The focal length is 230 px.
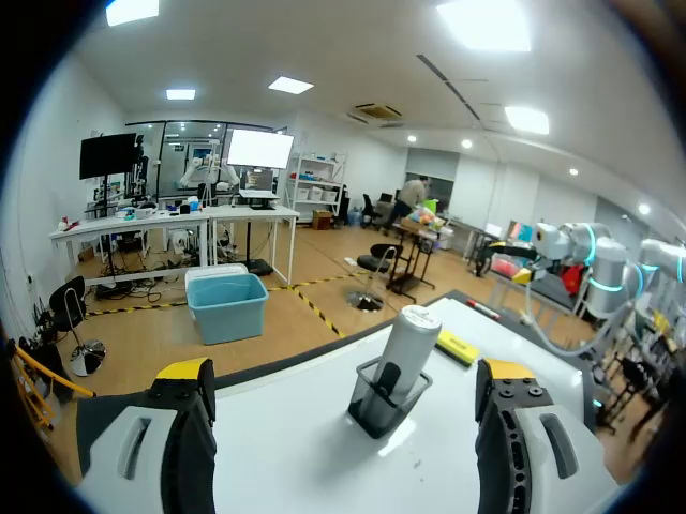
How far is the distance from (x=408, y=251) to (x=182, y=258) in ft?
11.275

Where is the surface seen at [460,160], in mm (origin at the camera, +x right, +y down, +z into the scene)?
(2588, -2426, 4383)

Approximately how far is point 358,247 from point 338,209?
1564 mm

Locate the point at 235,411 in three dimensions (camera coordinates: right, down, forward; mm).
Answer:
(-161, 210, 244)

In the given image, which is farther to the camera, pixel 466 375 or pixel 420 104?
pixel 420 104

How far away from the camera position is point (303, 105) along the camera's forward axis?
11.889 ft

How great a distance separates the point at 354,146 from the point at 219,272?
4476 mm

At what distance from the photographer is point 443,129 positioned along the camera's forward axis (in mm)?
3391

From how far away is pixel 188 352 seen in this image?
1.118m

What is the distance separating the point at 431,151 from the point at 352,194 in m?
2.337

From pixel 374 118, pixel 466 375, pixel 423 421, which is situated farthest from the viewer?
pixel 374 118

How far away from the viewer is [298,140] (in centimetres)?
415.7

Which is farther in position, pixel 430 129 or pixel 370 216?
pixel 370 216

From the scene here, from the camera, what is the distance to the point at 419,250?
3040mm

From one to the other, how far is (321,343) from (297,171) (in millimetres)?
3537

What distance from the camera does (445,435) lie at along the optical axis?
0.837ft

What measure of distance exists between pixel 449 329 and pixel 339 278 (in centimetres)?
208.8

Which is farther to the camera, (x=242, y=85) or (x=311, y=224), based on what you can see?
(x=311, y=224)

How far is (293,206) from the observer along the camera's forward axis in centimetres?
430.7

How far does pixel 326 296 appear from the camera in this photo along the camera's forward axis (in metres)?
2.195

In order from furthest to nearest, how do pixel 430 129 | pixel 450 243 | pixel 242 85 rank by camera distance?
pixel 450 243 → pixel 430 129 → pixel 242 85

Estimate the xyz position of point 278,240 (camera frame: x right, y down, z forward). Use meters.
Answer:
(-1.140, -0.399, 3.561)

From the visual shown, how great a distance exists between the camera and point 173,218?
123.3cm
